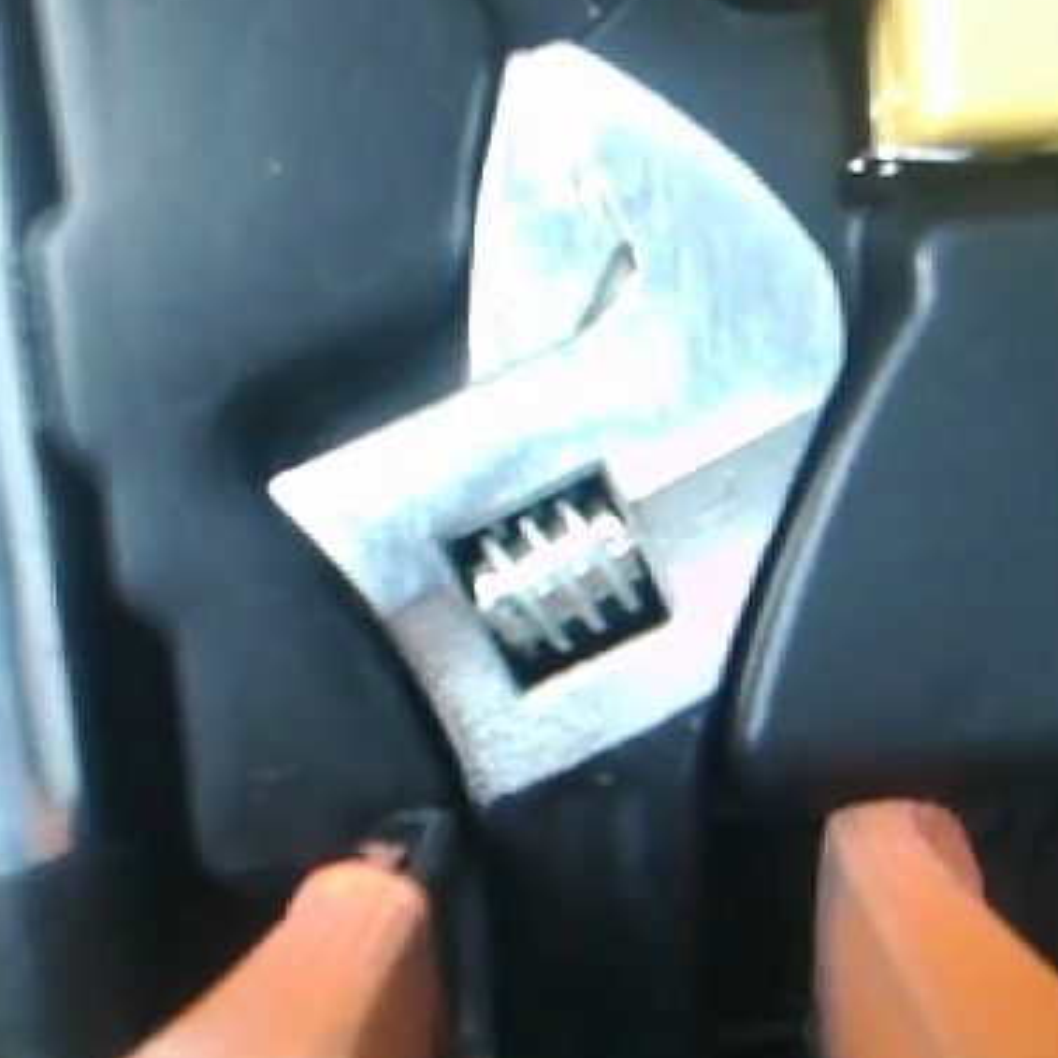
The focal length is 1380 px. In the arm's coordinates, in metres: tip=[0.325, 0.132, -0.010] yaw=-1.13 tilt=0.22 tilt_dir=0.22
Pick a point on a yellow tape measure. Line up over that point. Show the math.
Yellow tape measure: pixel (1008, 37)
Going straight down, the gripper lands at: (641, 921)
Error right in the image ≈ 0.025 m
Error up in the image ≈ 0.072 m
Image right, in the arm's axes = (cos(yaw), sin(yaw)) = (cos(-1.13), sin(-1.13)) = (0.427, -0.904)
Image up, in the arm's axes = (-sin(yaw), cos(yaw)) = (0.904, 0.427)
Move = error right × image right + error up × image up = 0.025 × (0.427, -0.904) + 0.072 × (0.904, 0.427) = (0.076, 0.008) m
Target = tip + move = (0.325, 0.132) + (0.076, 0.008) = (0.401, 0.140) m
Length of the move = √(0.076² + 0.008²) = 0.076 m
Already lined up (within 0.02 m)? 0.076 ≥ 0.02, so no
